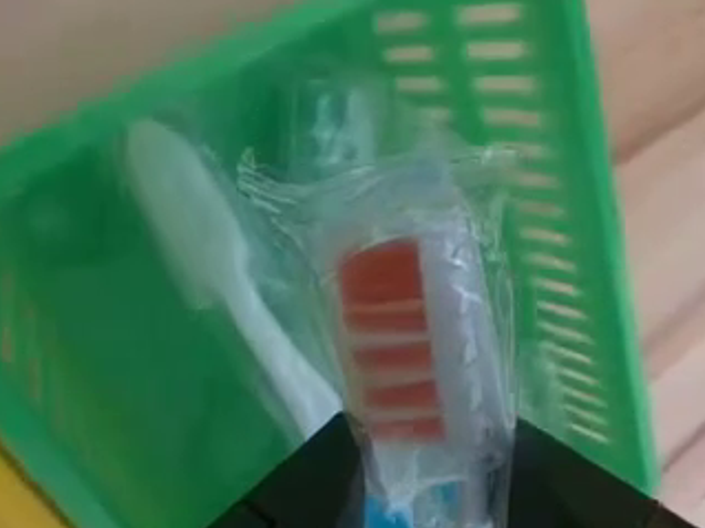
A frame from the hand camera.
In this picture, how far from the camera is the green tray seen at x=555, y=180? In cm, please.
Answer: 14.7 cm
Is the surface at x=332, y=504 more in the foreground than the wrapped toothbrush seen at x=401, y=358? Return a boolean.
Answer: True
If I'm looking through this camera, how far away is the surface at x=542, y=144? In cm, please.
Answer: 14.4 cm
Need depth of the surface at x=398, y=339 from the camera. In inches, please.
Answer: 3.8 in
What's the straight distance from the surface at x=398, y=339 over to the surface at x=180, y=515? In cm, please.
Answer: 10.4 cm
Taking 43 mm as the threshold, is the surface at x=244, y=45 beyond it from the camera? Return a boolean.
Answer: True
